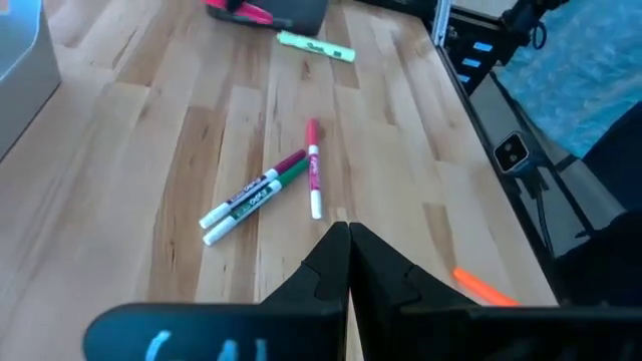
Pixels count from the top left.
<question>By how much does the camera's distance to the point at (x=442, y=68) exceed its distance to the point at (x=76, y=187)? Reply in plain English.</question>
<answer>Something like 0.315m.</answer>
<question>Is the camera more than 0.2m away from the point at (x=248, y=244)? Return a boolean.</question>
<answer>True</answer>
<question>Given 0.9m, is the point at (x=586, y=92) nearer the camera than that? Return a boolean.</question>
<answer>False</answer>
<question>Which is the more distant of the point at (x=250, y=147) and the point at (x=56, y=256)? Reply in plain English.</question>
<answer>The point at (x=250, y=147), it's more distant.</answer>
